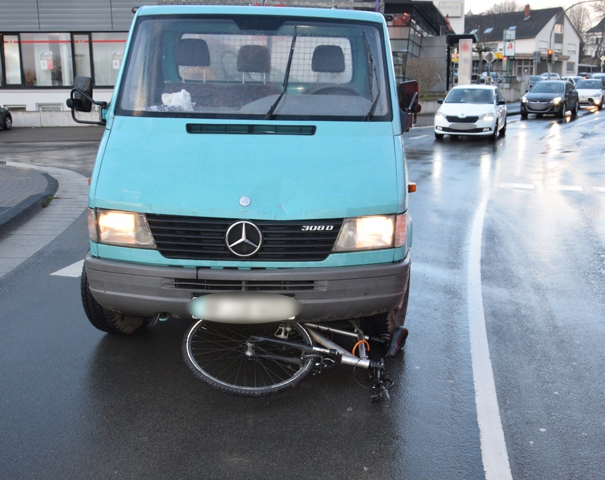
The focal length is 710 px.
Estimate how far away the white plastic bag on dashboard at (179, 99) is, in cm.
484.4
